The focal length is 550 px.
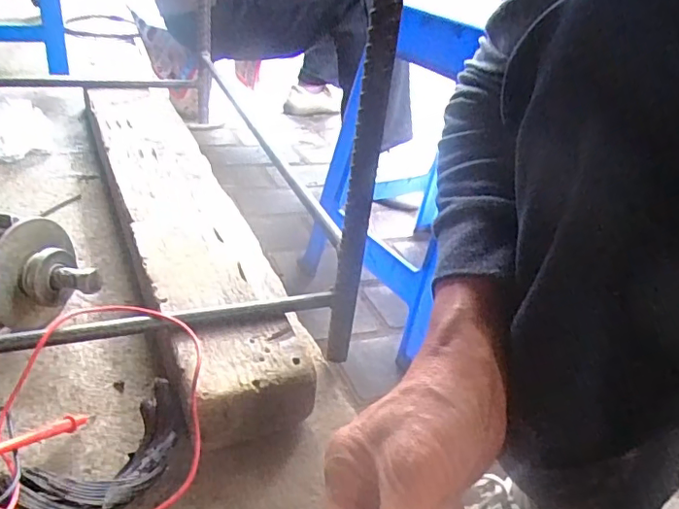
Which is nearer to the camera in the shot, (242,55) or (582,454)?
(582,454)

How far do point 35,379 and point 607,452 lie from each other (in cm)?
41.1

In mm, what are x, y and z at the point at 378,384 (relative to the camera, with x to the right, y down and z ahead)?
(52, 176, 757)

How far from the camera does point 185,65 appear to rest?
5.023 feet

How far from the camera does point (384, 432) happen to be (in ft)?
0.93

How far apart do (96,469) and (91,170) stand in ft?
1.67

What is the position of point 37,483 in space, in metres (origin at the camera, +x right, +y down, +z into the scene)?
(-0.190, 0.144, 0.335)

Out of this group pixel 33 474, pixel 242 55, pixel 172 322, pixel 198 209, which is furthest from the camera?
pixel 242 55

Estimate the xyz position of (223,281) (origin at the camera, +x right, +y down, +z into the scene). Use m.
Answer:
(-0.101, 0.023, 0.476)

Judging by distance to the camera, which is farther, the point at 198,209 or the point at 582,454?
the point at 198,209

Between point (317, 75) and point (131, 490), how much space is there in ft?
5.20

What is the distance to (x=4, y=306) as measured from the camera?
43.4 centimetres

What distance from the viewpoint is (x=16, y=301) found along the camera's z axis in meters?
0.45

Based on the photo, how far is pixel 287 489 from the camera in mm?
387

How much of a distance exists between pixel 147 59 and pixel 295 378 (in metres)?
1.38

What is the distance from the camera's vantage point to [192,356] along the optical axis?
15.41 inches

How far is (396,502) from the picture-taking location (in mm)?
253

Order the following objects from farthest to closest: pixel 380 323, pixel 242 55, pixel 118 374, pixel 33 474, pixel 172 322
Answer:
pixel 242 55 > pixel 380 323 > pixel 118 374 > pixel 172 322 > pixel 33 474

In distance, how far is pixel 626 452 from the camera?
30.8cm

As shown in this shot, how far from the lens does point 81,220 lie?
0.65 metres

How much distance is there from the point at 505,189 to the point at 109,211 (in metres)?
0.51

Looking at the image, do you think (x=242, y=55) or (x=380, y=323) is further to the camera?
(x=242, y=55)

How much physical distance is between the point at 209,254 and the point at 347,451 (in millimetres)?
272
